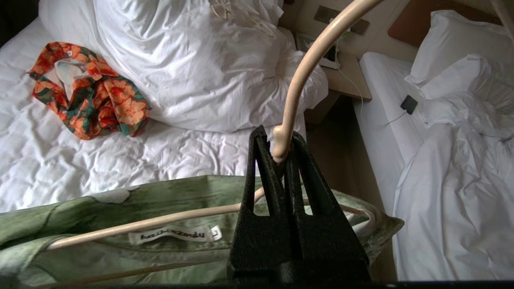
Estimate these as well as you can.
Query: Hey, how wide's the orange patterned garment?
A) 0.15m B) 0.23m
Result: B
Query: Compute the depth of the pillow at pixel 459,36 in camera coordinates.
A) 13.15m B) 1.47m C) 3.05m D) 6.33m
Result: B
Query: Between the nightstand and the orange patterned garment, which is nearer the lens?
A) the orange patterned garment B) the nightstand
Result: A
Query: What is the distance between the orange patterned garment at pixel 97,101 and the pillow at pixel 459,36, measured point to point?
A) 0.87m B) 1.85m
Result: B
